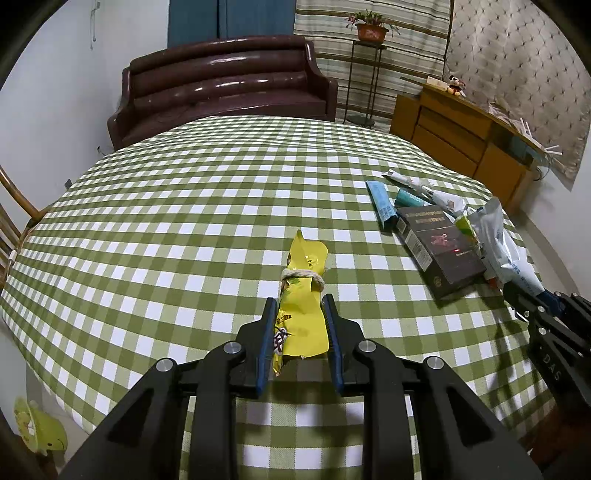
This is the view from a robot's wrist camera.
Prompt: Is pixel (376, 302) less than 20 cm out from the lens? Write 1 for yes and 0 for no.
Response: 1

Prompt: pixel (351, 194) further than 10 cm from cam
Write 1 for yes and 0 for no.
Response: 1

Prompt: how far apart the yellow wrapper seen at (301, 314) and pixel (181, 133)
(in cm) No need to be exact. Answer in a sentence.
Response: Pixel (181, 133) lies at a distance from the yellow wrapper seen at (301, 314) of about 49 cm.

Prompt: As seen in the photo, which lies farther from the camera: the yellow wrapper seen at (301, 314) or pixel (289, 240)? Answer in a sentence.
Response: Measured from the camera, the farther of the yellow wrapper seen at (301, 314) and pixel (289, 240) is pixel (289, 240).

